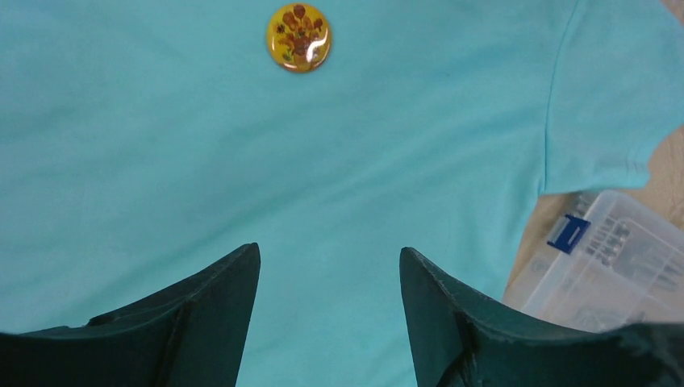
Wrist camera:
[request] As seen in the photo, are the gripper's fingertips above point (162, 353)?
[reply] yes
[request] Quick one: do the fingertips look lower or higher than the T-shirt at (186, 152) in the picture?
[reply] lower
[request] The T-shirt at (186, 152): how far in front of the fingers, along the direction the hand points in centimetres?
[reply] 10.4 cm
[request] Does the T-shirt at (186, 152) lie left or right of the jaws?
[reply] left
